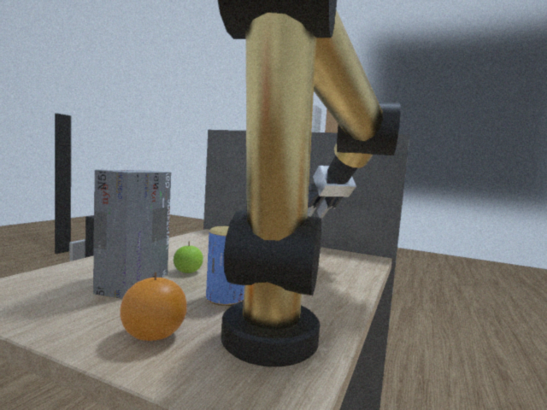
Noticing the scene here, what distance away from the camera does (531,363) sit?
6.208 ft

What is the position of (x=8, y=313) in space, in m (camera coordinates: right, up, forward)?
(-0.373, -0.154, 0.490)

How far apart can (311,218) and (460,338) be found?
85.63 inches

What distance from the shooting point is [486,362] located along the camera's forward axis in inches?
73.60

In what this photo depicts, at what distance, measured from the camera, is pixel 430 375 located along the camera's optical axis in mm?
1712

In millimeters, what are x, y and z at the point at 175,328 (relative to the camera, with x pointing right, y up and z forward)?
(-124, -156, 438)

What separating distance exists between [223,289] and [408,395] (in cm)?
139.6

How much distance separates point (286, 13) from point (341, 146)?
35.2 centimetres

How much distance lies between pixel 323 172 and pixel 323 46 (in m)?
0.385

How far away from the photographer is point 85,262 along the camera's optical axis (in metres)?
0.744

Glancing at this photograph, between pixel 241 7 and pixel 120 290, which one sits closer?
pixel 241 7

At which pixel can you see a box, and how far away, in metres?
[130, 228], 0.564 metres

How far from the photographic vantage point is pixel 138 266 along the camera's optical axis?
0.595 m

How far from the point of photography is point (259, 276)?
41.2 cm

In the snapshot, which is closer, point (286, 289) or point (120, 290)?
point (286, 289)

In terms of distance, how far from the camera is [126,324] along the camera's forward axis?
1.378 ft

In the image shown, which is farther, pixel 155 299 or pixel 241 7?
pixel 155 299

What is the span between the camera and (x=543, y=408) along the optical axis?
151.6 centimetres
